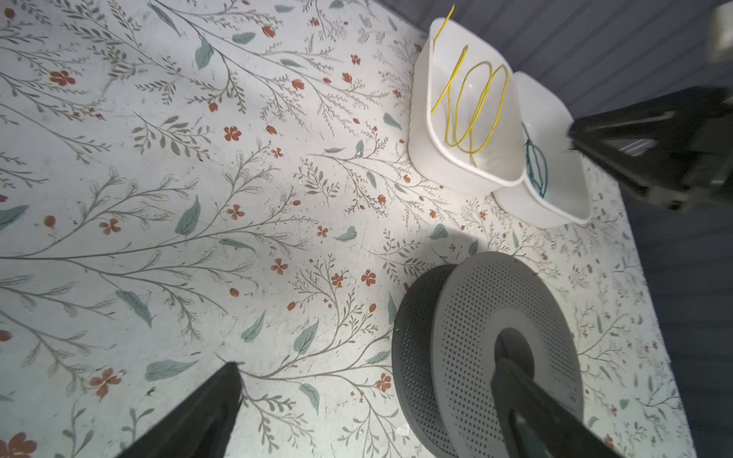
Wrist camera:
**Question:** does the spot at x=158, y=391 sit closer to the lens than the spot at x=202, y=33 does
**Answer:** Yes.

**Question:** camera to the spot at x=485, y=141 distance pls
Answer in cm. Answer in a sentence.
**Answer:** In camera coordinates, the spot at x=485, y=141 has a depth of 40.7 centimetres.

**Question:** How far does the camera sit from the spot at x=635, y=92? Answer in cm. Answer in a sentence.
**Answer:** In camera coordinates, the spot at x=635, y=92 has a depth of 55.5 centimetres.

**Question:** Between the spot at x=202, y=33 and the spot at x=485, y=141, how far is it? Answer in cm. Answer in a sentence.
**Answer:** The real-world distance between the spot at x=485, y=141 and the spot at x=202, y=33 is approximately 39.3 centimetres.

